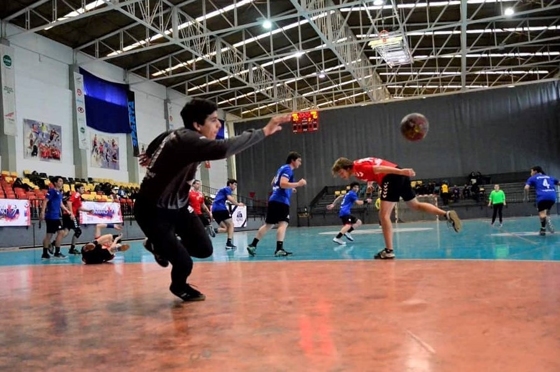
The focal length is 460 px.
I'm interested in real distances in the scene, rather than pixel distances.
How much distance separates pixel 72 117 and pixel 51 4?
5.39 meters

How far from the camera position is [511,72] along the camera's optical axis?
104 feet

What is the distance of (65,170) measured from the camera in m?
21.6

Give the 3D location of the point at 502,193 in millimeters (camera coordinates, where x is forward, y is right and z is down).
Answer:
(16328, 7862, 264)

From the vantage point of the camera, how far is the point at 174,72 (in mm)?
28062

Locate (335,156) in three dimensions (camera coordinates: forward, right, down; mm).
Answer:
(34000, 4116, -2195)

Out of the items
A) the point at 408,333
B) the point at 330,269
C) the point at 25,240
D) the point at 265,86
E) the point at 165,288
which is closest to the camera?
the point at 408,333

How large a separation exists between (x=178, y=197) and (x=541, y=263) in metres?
3.57

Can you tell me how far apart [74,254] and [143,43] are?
14956mm

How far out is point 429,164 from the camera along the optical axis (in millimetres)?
32344

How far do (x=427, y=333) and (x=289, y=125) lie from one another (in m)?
33.3

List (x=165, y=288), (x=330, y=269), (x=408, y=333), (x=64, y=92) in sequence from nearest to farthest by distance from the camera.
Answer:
(x=408, y=333) < (x=165, y=288) < (x=330, y=269) < (x=64, y=92)

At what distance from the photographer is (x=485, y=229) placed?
1272 cm

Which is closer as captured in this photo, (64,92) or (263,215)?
(64,92)

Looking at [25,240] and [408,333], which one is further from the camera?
[25,240]

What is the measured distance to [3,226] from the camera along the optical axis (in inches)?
559

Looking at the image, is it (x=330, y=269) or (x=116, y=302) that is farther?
(x=330, y=269)

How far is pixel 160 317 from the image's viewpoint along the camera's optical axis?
2.78 metres

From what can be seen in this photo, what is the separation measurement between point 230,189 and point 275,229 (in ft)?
52.9

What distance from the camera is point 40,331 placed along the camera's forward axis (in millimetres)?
2477

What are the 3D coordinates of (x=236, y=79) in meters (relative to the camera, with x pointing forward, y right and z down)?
(31.03, -2.92, -7.18)

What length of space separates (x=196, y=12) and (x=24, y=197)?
11.0 m

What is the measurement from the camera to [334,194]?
33.5 m
